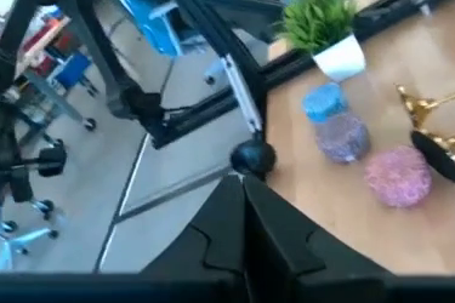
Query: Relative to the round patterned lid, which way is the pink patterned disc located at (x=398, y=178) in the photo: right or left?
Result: right
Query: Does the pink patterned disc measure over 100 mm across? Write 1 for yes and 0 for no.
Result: 0
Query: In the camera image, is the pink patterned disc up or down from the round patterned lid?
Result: down
